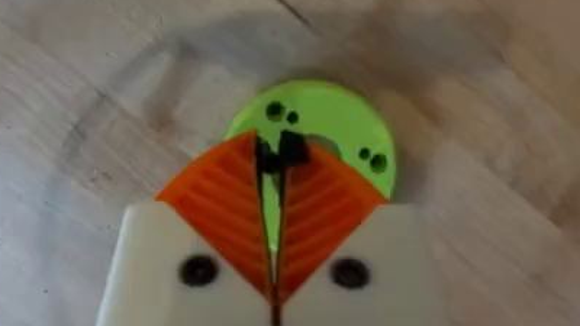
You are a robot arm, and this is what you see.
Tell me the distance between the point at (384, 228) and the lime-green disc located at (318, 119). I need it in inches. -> I get 4.3 inches.
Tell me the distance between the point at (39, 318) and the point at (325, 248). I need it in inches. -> I get 8.0 inches.
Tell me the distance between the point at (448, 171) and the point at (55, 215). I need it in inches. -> I get 8.3 inches.
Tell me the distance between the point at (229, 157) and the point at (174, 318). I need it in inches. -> I get 2.6 inches.
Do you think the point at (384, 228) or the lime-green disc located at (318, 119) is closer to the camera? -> The point at (384, 228) is in front.
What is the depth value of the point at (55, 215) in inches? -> Estimated at 10.8 inches.
